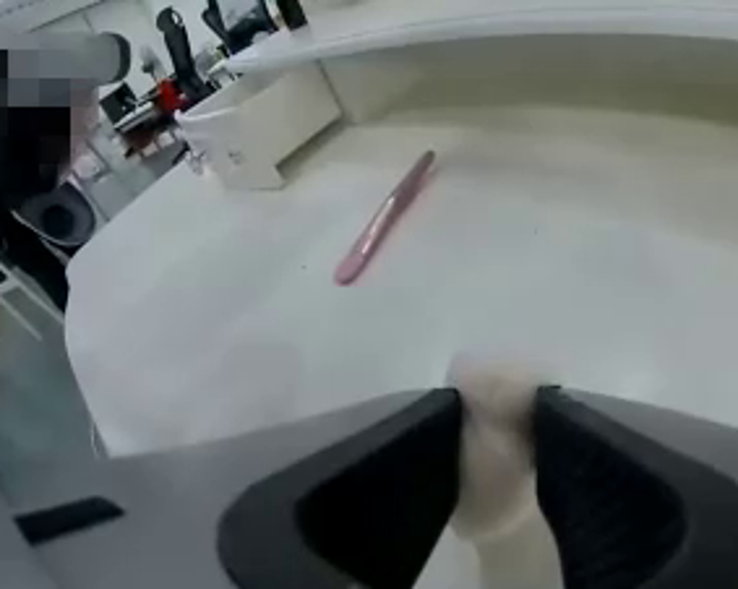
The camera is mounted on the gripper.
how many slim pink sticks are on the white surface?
there is one slim pink stick.
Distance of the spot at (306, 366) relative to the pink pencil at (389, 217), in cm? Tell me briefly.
The distance is about 9.8cm.
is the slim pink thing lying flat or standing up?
lying flat
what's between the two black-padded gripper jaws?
a blurry pale beige object is between the jaws.
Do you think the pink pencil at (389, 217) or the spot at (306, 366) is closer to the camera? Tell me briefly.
The spot at (306, 366) is closer.
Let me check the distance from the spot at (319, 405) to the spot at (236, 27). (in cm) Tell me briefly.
Looks like 330.5cm.
